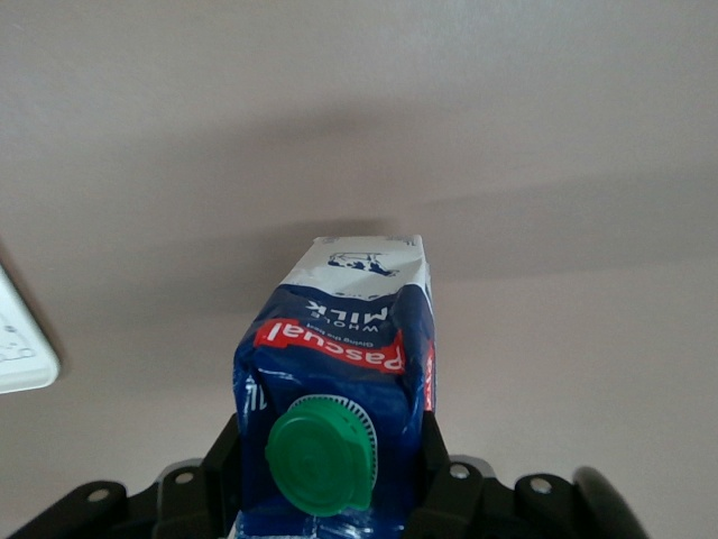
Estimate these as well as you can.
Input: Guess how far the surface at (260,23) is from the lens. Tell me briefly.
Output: The camera is 334 millimeters from the surface at (260,23).
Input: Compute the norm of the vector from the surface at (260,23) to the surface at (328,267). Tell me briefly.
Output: Just about 228 millimeters.
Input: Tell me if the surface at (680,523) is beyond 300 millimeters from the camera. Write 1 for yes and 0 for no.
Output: 1
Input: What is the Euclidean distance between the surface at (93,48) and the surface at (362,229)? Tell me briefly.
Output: Roughly 268 millimeters.
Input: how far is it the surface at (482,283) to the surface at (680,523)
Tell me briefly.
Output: 415 millimeters or so.
